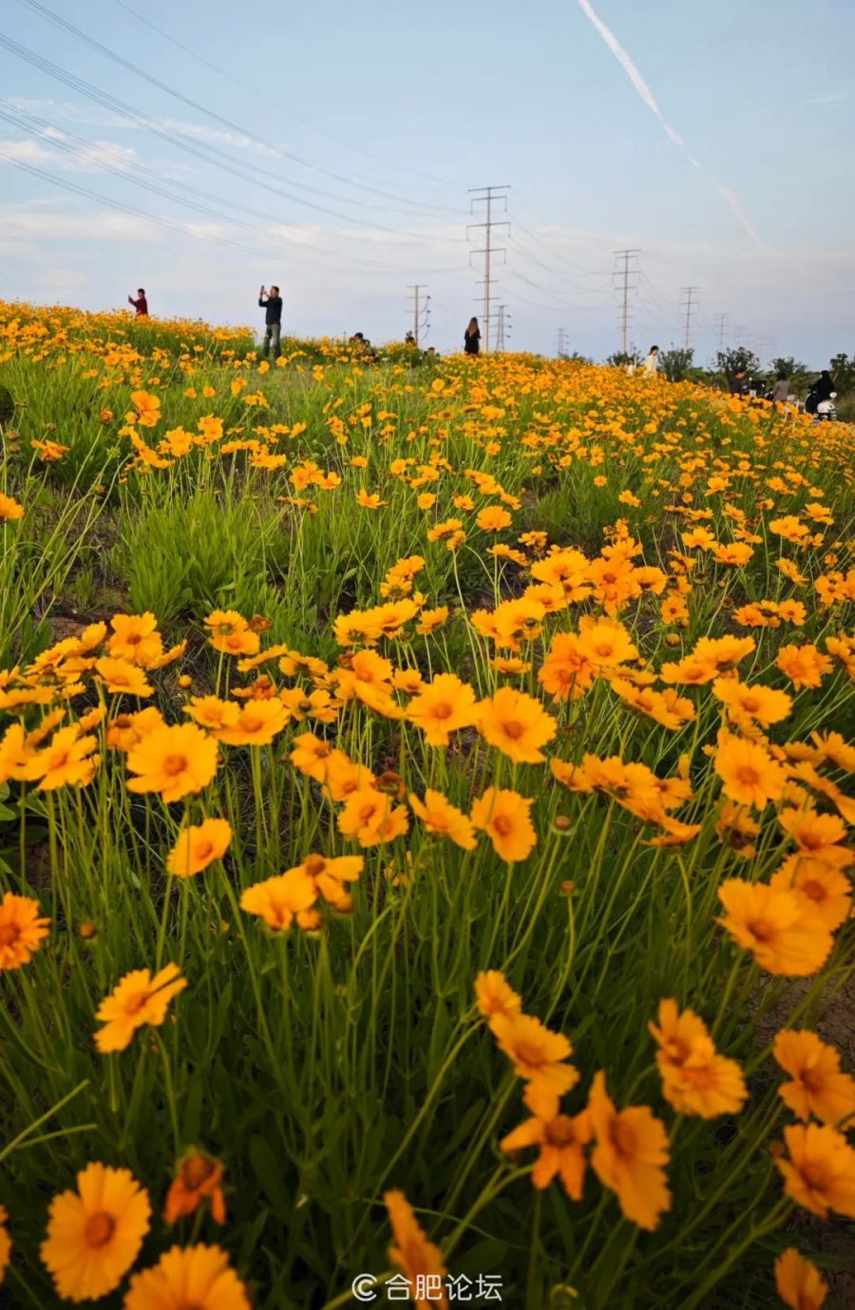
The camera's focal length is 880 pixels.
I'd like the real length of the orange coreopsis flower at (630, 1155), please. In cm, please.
5.3

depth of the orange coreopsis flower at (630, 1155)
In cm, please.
28.6

